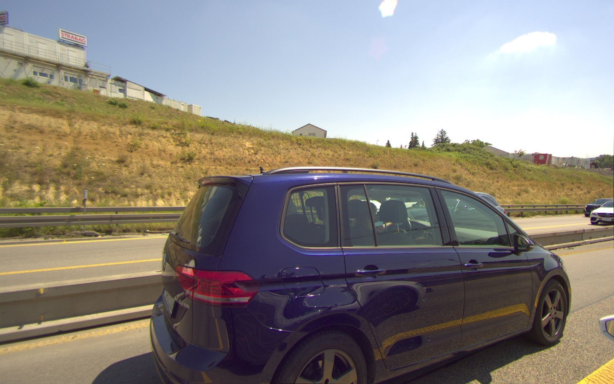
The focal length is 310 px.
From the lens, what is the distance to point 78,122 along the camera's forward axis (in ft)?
58.2

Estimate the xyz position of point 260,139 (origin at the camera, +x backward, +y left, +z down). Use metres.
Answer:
(-24.27, 3.80, -4.04)

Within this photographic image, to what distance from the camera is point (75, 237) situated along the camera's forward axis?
9.17 metres

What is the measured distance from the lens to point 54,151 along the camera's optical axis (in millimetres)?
15410

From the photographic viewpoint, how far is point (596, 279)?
5728 millimetres

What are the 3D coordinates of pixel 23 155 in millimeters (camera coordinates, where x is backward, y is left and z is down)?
(-14472, 13157, -1705)

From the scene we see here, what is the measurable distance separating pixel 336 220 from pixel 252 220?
6.22ft

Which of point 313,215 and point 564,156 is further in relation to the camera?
point 564,156

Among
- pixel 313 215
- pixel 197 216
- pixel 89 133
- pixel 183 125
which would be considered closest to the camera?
pixel 197 216

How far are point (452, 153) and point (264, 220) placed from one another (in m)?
40.7

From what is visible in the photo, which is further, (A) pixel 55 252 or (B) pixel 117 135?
(B) pixel 117 135

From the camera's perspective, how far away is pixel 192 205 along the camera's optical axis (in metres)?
1.63

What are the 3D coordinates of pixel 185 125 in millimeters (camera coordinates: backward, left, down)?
(-21987, 8651, -4637)

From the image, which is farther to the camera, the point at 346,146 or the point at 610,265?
the point at 346,146

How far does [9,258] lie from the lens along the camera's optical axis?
6473 millimetres

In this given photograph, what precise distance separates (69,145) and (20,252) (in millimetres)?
11097

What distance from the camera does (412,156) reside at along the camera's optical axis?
33697mm

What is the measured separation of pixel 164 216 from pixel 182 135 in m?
19.8

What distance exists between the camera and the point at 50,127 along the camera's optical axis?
16914 mm

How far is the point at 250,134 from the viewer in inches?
973

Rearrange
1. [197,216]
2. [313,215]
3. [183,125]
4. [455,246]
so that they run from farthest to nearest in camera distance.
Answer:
[183,125] > [455,246] > [313,215] > [197,216]

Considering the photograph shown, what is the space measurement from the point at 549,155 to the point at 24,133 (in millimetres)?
90716

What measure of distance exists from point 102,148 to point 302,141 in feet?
48.2
